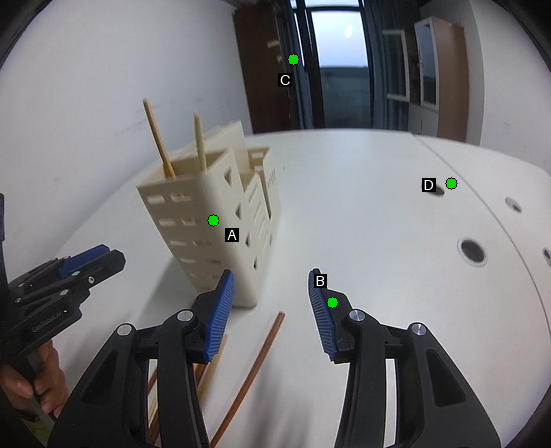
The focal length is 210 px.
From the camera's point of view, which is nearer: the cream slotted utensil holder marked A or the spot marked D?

The nearer one is the cream slotted utensil holder marked A.

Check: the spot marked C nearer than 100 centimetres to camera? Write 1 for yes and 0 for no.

0

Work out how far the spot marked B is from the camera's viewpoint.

The camera is 9.4 centimetres from the spot marked B.

